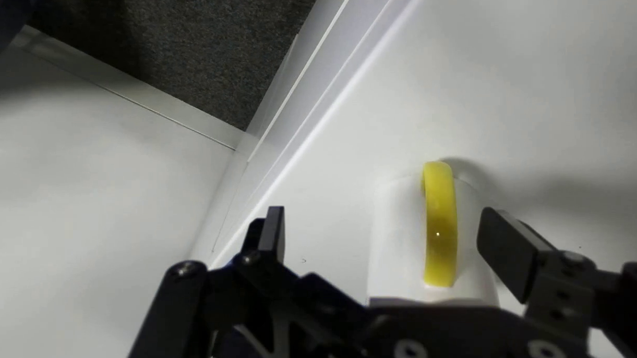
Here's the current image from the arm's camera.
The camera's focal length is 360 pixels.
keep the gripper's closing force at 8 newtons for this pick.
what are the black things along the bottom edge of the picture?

they're the fingers of the gripper.

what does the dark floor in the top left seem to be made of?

it looks like carpet.

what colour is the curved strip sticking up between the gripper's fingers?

it's yellow.

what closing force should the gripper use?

8 newtons

Range to the handle @ (440, 225) (inches)? Round it. Digits only.

7

